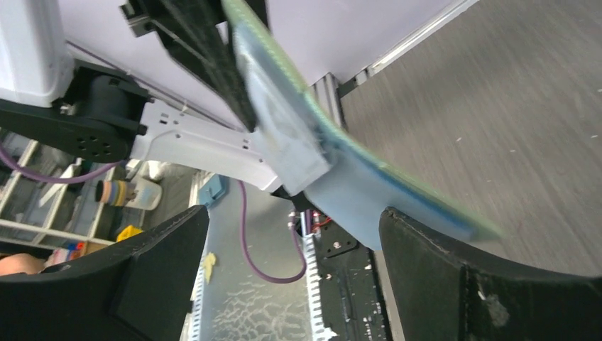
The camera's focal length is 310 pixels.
From where this photo was taken, how far away is the card holder @ (354, 177)? -> The card holder @ (354, 177) appears at a camera distance of 0.132 m.
Could you estimate how far the point at (378, 14) is from the camera? -> From the viewpoint of this photo, the point at (378, 14) is 0.594 m away.
In three-dimensional space, how far apart are the card holder @ (354, 177) and the point at (274, 134)? -> A string stretched from the card holder @ (354, 177) to the point at (274, 134) would measure 0.044 m.
Does the point at (571, 182) fall at a range of less than 0.61 m from the camera? Yes or no? -> yes
